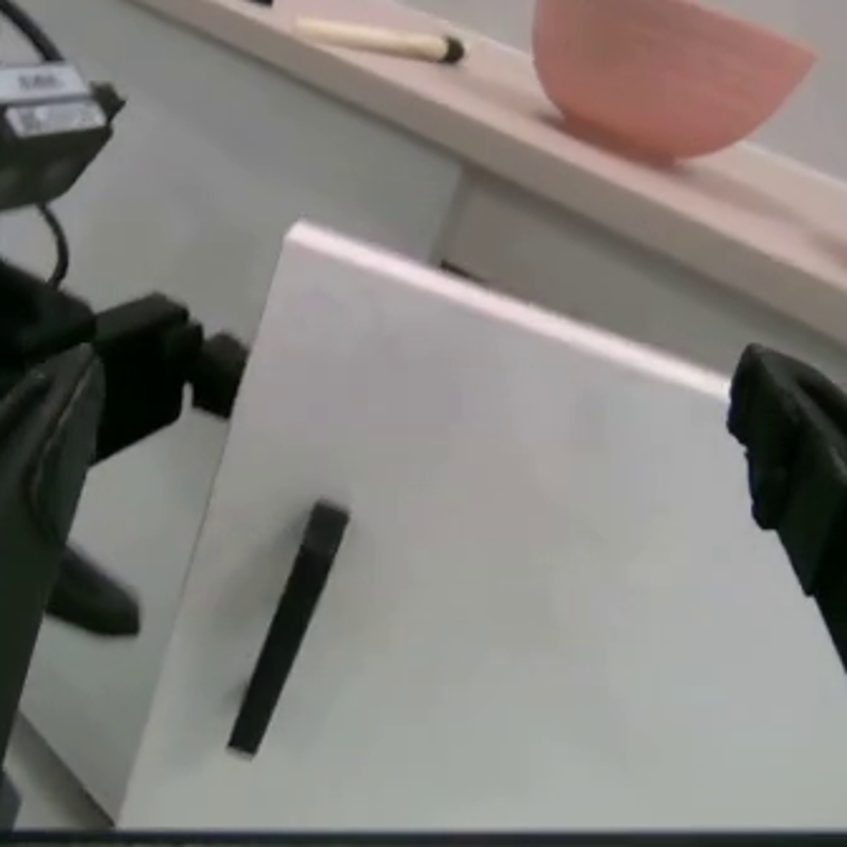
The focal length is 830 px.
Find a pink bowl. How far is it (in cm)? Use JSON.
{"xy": [669, 59], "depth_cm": 36.9}
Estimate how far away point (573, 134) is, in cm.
42.2
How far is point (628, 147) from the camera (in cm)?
41.0
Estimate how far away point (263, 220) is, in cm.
46.9
